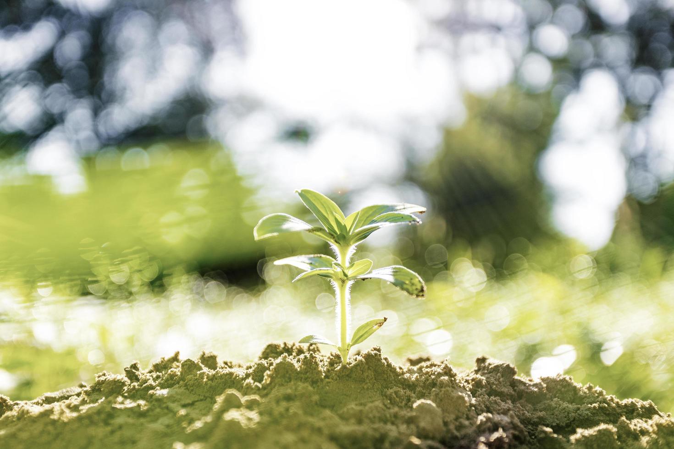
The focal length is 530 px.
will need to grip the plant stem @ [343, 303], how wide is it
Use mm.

Somewhere near 6 mm.

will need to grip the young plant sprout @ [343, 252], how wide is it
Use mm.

Somewhere near 89 mm.

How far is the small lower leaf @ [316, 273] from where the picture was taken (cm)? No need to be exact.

29 cm from the camera.

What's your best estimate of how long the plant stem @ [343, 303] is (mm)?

69 mm or so.

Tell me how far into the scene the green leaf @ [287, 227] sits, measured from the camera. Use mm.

Estimated at 276 mm.

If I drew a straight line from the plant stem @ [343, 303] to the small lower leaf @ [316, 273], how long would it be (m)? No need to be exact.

0.03 m

